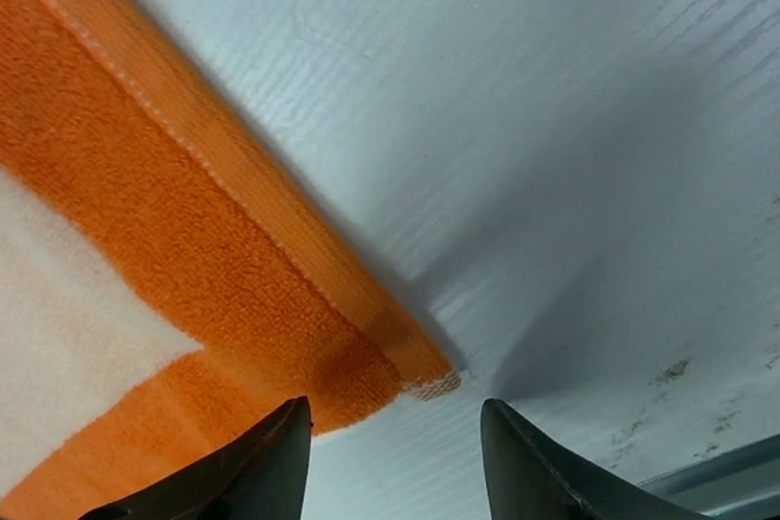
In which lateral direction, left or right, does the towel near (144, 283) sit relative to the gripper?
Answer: left
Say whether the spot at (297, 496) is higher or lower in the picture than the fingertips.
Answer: lower
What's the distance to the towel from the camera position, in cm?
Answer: 15.5
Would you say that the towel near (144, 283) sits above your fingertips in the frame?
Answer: yes
